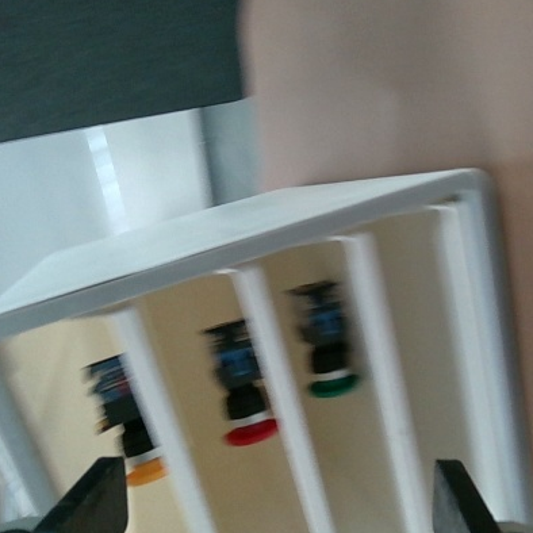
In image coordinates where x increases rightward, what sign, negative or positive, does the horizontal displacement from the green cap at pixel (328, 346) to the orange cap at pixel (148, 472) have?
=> negative
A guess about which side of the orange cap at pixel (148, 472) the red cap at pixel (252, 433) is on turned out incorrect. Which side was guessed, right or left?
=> left
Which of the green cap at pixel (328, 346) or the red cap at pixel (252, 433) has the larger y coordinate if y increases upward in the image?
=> the green cap
